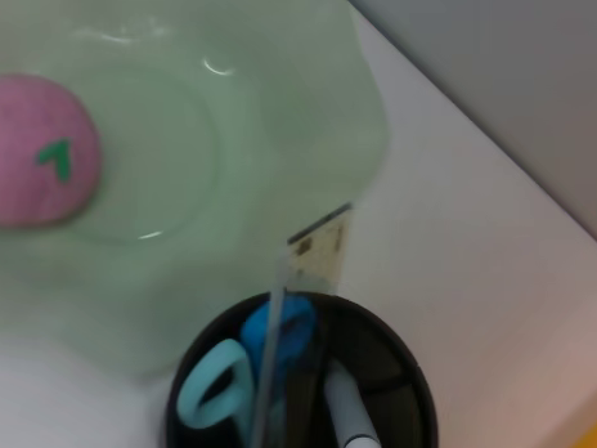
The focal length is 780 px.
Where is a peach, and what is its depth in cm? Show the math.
Pixel: (18, 149)
Edge pixels: (18, 75), (18, 227)
Size in pixels = 227 − 75 = 152 px
True size ≈ 6.2 cm
Distance from the camera = focal length × true size / size in pixels = 780 × 6.2 / 152 = 31.8 cm
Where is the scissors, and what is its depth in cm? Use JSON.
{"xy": [243, 359], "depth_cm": 23.5}
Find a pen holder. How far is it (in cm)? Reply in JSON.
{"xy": [398, 379], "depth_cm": 24.6}
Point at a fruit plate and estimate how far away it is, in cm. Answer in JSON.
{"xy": [218, 5], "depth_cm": 36.9}
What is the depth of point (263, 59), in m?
0.369
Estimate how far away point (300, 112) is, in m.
0.360
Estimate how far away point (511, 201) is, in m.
0.379
